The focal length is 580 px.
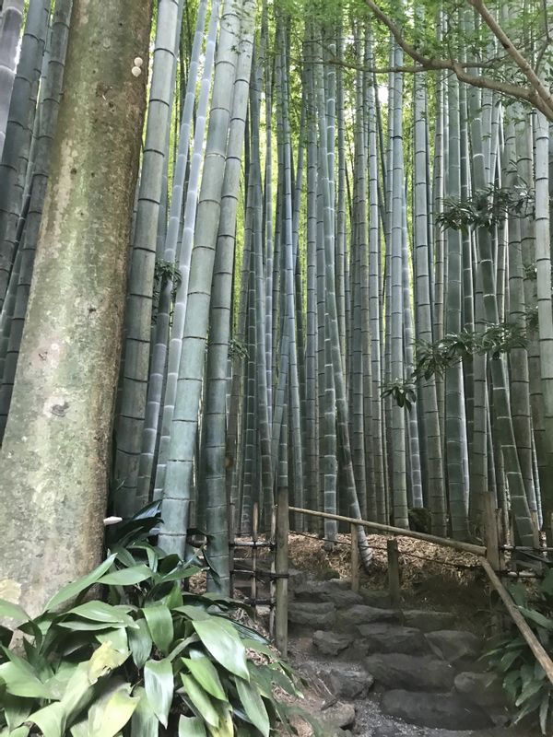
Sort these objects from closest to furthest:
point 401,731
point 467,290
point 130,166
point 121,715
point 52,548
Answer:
point 121,715
point 52,548
point 130,166
point 401,731
point 467,290

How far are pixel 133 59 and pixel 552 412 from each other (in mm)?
2442

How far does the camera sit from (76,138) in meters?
1.73

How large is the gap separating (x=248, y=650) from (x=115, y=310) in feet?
4.71

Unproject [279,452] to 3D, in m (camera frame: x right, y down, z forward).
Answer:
(0.03, 0.79, 5.38)

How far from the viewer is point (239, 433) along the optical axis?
665 centimetres

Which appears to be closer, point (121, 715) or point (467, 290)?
point (121, 715)

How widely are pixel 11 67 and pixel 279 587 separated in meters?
2.54

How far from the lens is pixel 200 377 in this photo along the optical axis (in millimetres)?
2178

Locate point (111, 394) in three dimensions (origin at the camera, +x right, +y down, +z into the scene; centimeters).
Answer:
(-49, 8, 172)

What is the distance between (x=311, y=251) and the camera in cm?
498

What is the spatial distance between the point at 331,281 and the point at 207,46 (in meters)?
1.88

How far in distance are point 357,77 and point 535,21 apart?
2.83m

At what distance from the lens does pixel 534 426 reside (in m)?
3.58

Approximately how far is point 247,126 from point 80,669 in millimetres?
4649

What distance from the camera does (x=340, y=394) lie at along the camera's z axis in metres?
4.63

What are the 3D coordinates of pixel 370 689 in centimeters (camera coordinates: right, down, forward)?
(48, 163, 293)

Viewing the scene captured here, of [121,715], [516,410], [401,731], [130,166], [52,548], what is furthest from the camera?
[516,410]

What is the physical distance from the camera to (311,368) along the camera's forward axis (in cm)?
531

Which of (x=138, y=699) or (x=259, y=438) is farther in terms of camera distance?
(x=259, y=438)

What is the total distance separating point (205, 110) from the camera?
3443mm

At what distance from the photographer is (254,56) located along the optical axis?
440cm

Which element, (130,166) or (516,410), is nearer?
(130,166)
